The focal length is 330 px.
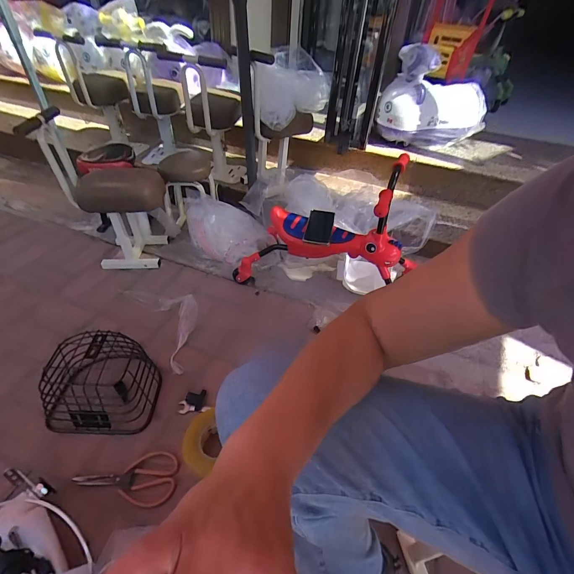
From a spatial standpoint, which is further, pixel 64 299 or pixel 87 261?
pixel 87 261

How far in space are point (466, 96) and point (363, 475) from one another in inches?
55.37

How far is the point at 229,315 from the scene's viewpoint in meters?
1.043

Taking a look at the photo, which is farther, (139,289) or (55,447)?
(139,289)

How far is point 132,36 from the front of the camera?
1462 mm

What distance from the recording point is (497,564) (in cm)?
33.3

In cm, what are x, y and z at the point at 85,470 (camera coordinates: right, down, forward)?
(-41.7, 37.9, 68.8)

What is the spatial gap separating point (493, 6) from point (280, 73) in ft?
3.752

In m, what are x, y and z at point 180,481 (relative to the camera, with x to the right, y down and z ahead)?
(-0.224, 0.410, 0.700)

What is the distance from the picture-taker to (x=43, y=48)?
156.6cm

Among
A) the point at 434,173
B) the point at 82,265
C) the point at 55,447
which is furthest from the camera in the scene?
the point at 434,173

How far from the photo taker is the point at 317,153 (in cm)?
136.0

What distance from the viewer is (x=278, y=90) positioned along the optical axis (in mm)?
1098

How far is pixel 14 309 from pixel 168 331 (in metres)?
0.466

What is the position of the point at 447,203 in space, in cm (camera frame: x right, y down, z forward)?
(62.9, -32.7, 130.6)

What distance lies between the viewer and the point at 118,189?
0.924 metres

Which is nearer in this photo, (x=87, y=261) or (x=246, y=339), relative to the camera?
(x=246, y=339)

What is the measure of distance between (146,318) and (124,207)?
0.337 m

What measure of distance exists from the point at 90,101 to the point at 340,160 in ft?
3.418

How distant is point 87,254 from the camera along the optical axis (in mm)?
1199

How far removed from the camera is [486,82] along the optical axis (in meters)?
1.671

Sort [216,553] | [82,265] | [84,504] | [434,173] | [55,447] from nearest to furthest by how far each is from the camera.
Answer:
1. [216,553]
2. [84,504]
3. [55,447]
4. [82,265]
5. [434,173]

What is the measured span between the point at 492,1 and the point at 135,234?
1.795 m
